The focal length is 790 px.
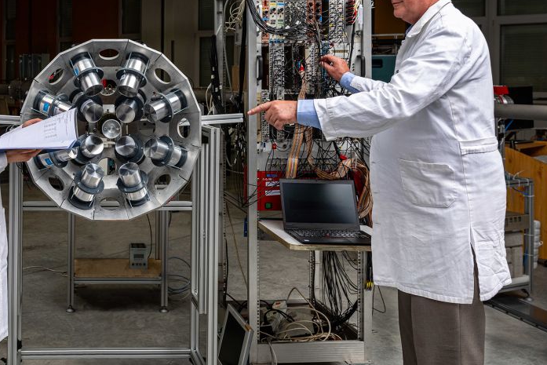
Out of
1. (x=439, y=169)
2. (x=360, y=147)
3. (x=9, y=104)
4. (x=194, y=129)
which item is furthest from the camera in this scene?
(x=9, y=104)

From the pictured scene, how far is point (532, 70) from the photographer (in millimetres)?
9489

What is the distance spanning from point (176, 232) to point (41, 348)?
335cm

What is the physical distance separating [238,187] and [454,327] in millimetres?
1382

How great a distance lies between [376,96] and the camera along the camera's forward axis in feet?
7.53

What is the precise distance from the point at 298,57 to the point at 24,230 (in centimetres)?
424

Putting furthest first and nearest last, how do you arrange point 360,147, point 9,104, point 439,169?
point 9,104 > point 360,147 > point 439,169

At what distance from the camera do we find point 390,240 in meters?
2.50

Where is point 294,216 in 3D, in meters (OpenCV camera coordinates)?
(0.08, 0.13, 3.17)

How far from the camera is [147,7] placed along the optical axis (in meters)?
12.2

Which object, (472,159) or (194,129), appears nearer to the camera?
(472,159)

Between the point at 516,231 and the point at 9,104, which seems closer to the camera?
the point at 516,231

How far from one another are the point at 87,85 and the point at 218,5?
1184 mm

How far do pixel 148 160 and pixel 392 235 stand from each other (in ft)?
2.93

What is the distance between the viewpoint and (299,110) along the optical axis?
2.37 m

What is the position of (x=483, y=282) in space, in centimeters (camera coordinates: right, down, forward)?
(61, 29, 235)

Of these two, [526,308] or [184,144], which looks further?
[526,308]

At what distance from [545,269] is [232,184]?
289 cm

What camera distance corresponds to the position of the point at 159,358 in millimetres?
3378

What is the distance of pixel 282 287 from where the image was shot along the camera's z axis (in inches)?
197

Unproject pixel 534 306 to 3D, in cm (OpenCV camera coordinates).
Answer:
(147, 70, 459)

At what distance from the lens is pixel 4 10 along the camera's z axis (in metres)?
14.5

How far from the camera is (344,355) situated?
10.8ft
